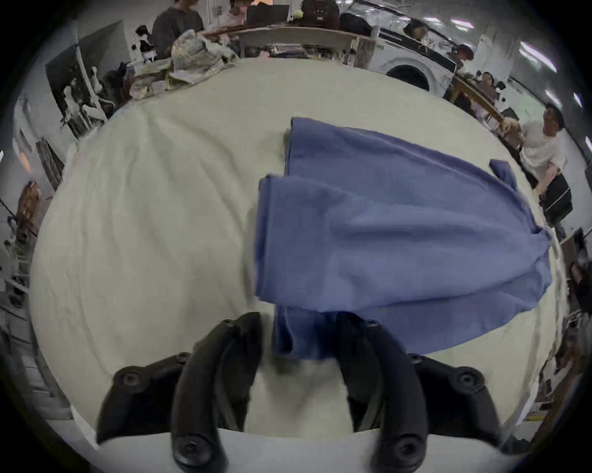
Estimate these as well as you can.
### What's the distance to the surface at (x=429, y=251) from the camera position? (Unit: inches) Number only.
4.5

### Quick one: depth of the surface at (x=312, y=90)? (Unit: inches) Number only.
9.3

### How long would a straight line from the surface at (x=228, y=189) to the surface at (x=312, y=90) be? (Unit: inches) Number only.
10.0

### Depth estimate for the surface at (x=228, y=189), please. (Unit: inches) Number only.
5.2

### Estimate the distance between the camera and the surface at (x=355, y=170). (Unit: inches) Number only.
5.7

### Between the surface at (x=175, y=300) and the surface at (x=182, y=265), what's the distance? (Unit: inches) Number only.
1.0

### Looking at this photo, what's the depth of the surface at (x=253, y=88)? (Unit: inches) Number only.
9.2

